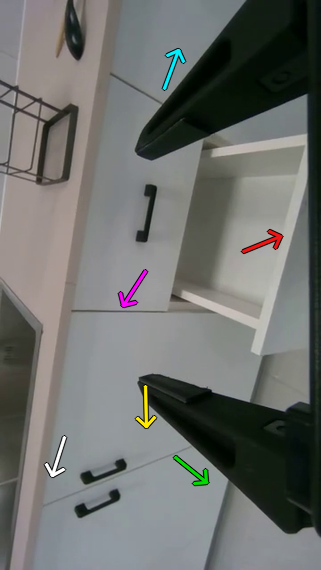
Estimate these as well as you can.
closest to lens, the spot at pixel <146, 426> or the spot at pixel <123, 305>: The spot at pixel <123, 305>.
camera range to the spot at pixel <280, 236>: 63 cm.
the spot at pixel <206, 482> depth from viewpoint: 87 cm.
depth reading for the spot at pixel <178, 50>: 50 cm.
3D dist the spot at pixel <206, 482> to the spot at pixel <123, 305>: 66 cm.
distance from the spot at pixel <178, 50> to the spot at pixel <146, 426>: 74 cm.
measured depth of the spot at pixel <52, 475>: 54 cm.
